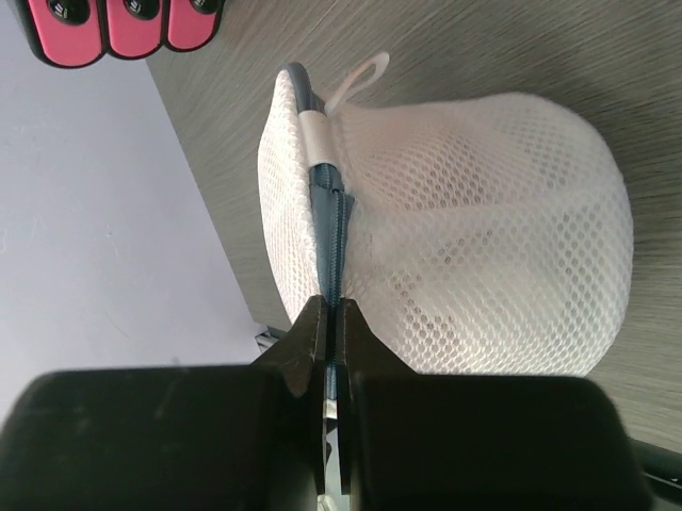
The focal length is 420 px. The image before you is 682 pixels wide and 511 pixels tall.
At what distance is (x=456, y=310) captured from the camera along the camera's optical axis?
0.152 metres

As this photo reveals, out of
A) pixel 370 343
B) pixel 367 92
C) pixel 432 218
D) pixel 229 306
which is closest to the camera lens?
pixel 370 343

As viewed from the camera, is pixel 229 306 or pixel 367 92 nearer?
pixel 367 92

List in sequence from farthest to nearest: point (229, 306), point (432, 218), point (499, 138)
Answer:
point (229, 306), point (499, 138), point (432, 218)

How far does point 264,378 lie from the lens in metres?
0.038

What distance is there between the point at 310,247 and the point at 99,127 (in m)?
0.726

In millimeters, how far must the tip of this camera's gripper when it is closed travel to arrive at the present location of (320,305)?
20

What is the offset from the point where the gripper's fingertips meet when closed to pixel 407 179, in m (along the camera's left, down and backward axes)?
(-0.027, -0.046, -0.005)

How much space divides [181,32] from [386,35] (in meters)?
0.268

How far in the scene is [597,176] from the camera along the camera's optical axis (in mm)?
165

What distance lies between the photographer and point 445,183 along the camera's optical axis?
156 mm

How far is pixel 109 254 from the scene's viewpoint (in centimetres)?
70.8

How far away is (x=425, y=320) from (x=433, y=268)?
0.75 inches

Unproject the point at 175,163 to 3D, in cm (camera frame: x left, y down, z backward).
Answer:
(30.8, -16.9, -76.5)

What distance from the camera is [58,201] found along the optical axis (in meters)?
0.673

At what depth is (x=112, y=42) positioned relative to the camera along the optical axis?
16.08 inches

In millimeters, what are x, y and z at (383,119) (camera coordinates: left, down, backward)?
(-18, -59, -183)

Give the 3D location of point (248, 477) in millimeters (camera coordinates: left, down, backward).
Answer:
(8, 18, -34)

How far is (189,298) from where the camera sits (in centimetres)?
77.4

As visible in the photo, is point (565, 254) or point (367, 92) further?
point (367, 92)

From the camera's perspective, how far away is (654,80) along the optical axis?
179 millimetres

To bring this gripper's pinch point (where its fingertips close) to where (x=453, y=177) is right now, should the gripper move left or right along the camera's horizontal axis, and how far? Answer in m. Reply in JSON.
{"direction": "right", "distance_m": 0.045}

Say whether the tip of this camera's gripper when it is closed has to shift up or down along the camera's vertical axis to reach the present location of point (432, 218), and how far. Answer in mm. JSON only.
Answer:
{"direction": "up", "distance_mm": 31}

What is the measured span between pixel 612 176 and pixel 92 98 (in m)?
0.791

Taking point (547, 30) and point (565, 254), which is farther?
point (547, 30)

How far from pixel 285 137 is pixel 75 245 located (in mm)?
679

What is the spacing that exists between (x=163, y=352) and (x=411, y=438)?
806 millimetres
